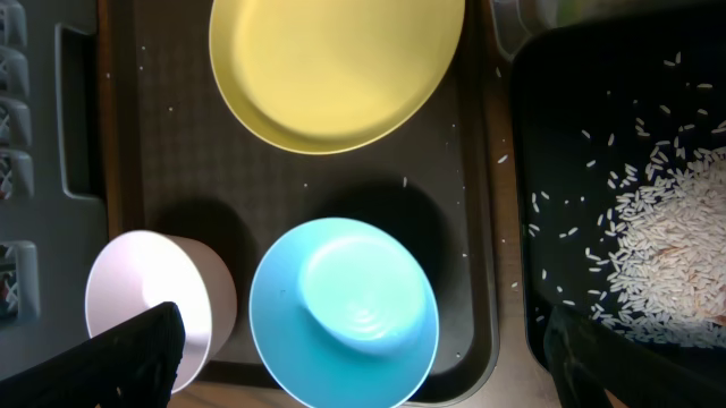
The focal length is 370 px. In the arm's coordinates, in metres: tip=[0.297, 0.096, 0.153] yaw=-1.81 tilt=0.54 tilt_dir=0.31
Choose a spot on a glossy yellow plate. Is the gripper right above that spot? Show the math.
Glossy yellow plate: at (329, 66)
Going straight down, the gripper lands at: (423, 268)
Error right in the picture ≈ -0.073 m
Error up in the picture ≈ 0.138 m
Picture right, in the arm's axes = (cos(yaw), sin(yaw)) = (cos(-1.81), sin(-1.81)) = (-0.237, -0.972)
Picture up, in the arm's axes = (-sin(yaw), cos(yaw)) = (0.972, -0.237)
Move = error right × picture right + error up × picture up = -0.073 × (-0.237, -0.972) + 0.138 × (0.972, -0.237) = (0.151, 0.038) m
New position = tip + move = (0.297, 0.096) + (0.151, 0.038) = (0.448, 0.134) m
Length of the move = √(0.151² + 0.038²) = 0.156 m
Lined up (within 0.02 m)? 0.156 ≥ 0.02, so no
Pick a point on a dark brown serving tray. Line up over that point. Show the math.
Dark brown serving tray: at (205, 186)
Going straight down, the gripper lands at: (423, 268)
Error right in the picture ≈ -0.184 m
Error up in the picture ≈ 0.052 m
Picture right, in the arm's axes = (cos(yaw), sin(yaw)) = (cos(-1.81), sin(-1.81)) = (-0.237, -0.972)
Picture up, in the arm's axes = (-sin(yaw), cos(yaw)) = (0.972, -0.237)
Move = error right × picture right + error up × picture up = -0.184 × (-0.237, -0.972) + 0.052 × (0.972, -0.237) = (0.094, 0.167) m
New position = tip + move = (0.297, 0.096) + (0.094, 0.167) = (0.391, 0.263) m
Length of the move = √(0.094² + 0.167²) = 0.192 m
Already lined up (within 0.02 m)? 0.192 ≥ 0.02, so no
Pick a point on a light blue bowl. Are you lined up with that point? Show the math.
Light blue bowl: at (344, 315)
Going straight down, the gripper lands at: (423, 268)
Error right in the picture ≈ -0.063 m
Error up in the picture ≈ -0.043 m
Picture right, in the arm's axes = (cos(yaw), sin(yaw)) = (cos(-1.81), sin(-1.81)) = (-0.237, -0.972)
Picture up, in the arm's axes = (-sin(yaw), cos(yaw)) = (0.972, -0.237)
Move = error right × picture right + error up × picture up = -0.063 × (-0.237, -0.972) + (-0.043) × (0.972, -0.237) = (-0.027, 0.071) m
New position = tip + move = (0.297, 0.096) + (-0.027, 0.071) = (0.270, 0.167) m
Length of the move = √((-0.027)² + 0.071²) = 0.076 m
Lined up (within 0.02 m)? 0.076 ≥ 0.02, so no
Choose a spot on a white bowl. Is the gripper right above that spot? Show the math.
White bowl: at (154, 268)
Going straight down, the gripper lands at: (423, 268)
Error right in the picture ≈ -0.226 m
Error up in the picture ≈ -0.016 m
Picture right, in the arm's axes = (cos(yaw), sin(yaw)) = (cos(-1.81), sin(-1.81)) = (-0.237, -0.972)
Picture up, in the arm's axes = (-sin(yaw), cos(yaw)) = (0.972, -0.237)
Move = error right × picture right + error up × picture up = -0.226 × (-0.237, -0.972) + (-0.016) × (0.972, -0.237) = (0.038, 0.223) m
New position = tip + move = (0.297, 0.096) + (0.038, 0.223) = (0.335, 0.319) m
Length of the move = √(0.038² + 0.223²) = 0.226 m
Lined up (within 0.02 m)? 0.226 ≥ 0.02, so no
